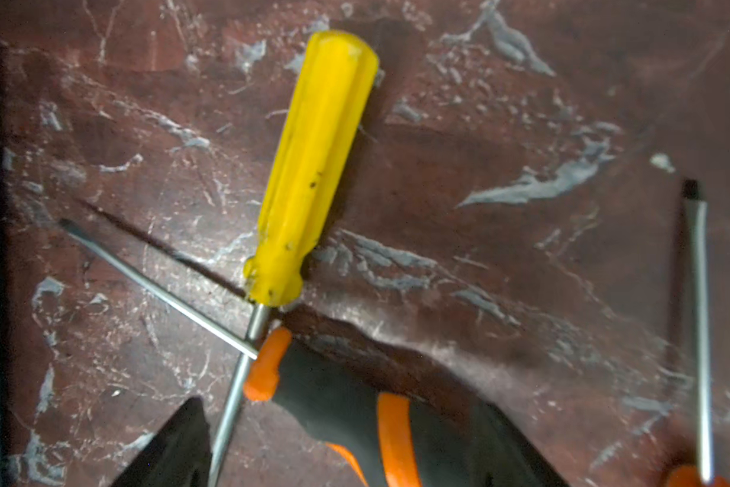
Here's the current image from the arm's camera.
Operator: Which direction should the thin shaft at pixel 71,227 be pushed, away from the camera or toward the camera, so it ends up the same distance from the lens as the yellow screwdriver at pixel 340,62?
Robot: toward the camera
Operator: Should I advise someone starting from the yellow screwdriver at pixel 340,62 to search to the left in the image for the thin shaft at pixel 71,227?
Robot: yes
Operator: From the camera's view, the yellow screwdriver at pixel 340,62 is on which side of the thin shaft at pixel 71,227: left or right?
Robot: right
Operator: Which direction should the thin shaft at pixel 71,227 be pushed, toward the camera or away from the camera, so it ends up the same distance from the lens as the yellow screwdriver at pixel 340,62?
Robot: toward the camera
